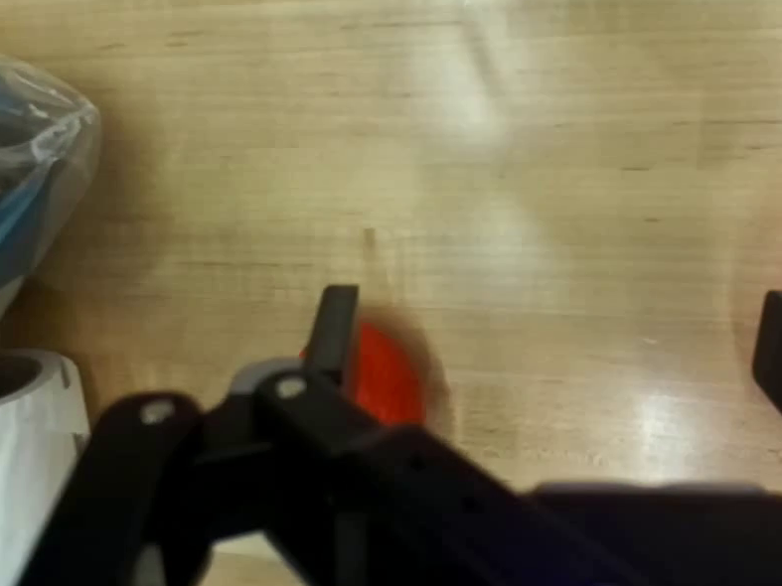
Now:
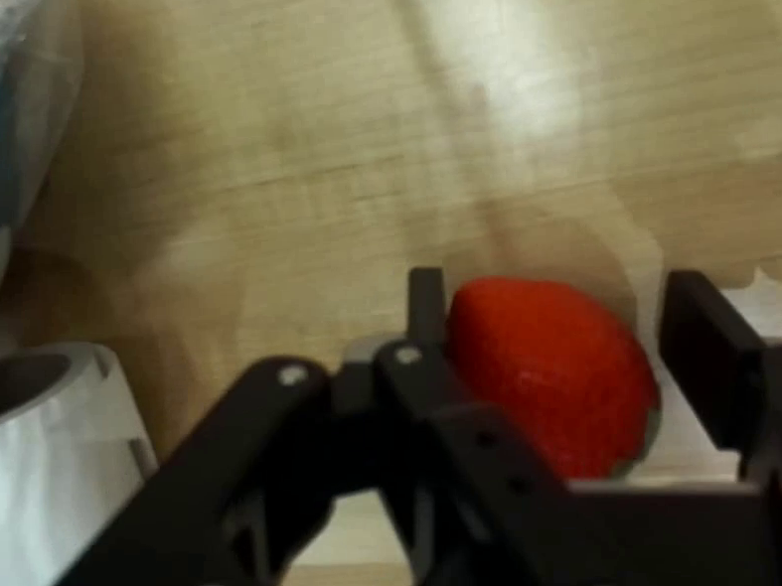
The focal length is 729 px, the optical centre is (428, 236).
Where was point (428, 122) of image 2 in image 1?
[333, 246]
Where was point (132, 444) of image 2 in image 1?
[76, 437]
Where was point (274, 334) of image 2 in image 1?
[199, 371]
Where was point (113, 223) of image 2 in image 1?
[94, 269]
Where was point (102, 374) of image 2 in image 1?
[65, 383]
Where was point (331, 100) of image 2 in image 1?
[268, 217]
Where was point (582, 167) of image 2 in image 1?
[432, 296]
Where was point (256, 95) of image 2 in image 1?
[216, 203]
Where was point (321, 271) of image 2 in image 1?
[242, 332]
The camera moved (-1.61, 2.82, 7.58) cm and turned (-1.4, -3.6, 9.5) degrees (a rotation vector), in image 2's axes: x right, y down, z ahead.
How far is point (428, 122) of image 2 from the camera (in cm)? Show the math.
Match in image 1: (333, 246)
Lens distortion: small
Without the rotation = (333, 246) rotated by (1.4, 3.6, -9.5) degrees = (381, 240)
Shift in y = 240 - 122 = 118 px
Pixels from centre = 240 - 236 = 4 px
Depth = (focal length * move down - pixels from centre * move ahead) / shift = (729 * 2.82 - 4 * 7.58) / 118 = (2055.78 - 30.32) / 118 = 2025.46 / 118 = 17.2 cm
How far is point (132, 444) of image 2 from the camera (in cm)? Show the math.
Match in image 1: (76, 437)
Lens distortion: small
Without the rotation = (76, 437) rotated by (1.4, 3.6, -9.5) degrees = (168, 463)
Shift in x = 168 - 132 = 36 px
Pixels from centre = 168 - 428 = -260 px
Depth = (focal length * move right - pixels from centre * move ahead) / shift = (729 * (-1.61) - (-260) * 7.58) / 36 = (-1173.69 - (-1970.8)) / 36 = 797.11 / 36 = 22.1 cm
